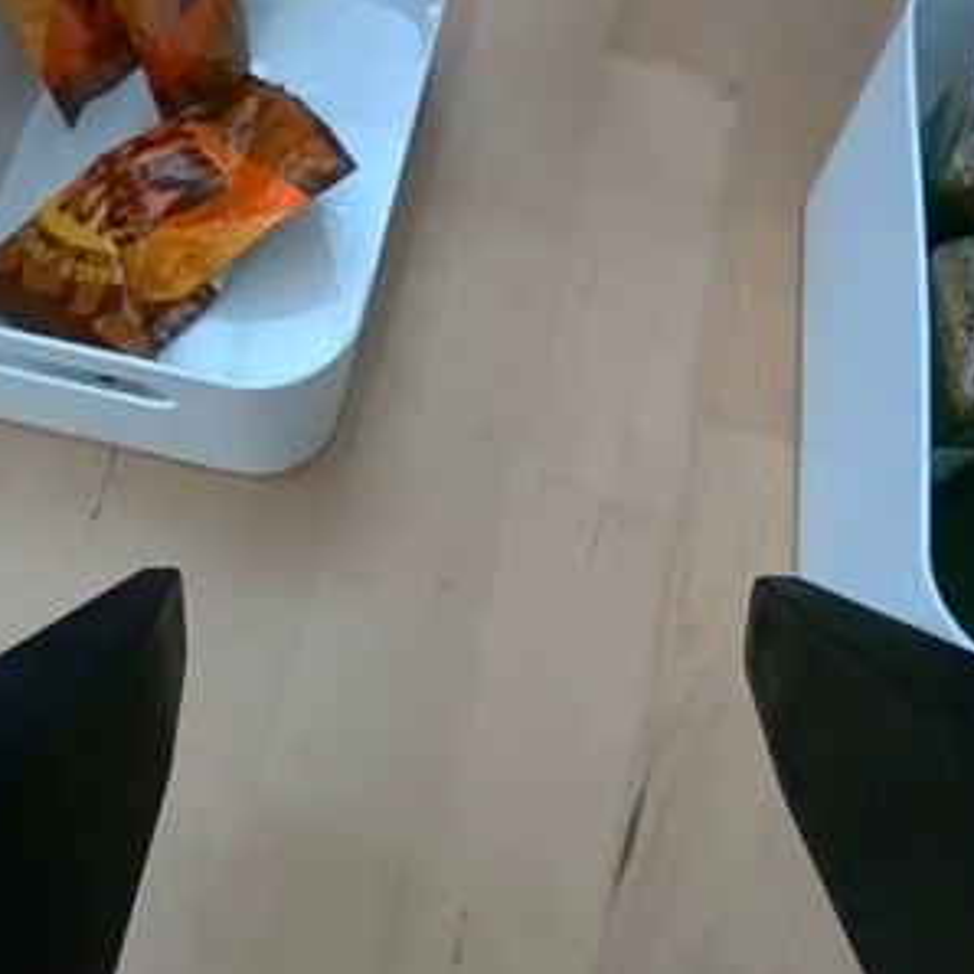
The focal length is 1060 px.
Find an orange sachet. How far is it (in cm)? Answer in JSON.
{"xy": [181, 31], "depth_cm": 31.6}
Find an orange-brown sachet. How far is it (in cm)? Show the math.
Position in the image: (109, 269)
Endpoints: (99, 161), (218, 296)
Size in the image = sqrt((218 - 99)^2 + (296 - 161)^2) = 180 px
True size ≈ 5.3 cm
Depth = focal length * true size / size in the image = 1060 * 5.3 / 180 = 31.2 cm
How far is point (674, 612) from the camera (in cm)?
29.6
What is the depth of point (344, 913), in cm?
26.7
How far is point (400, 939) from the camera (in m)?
0.265
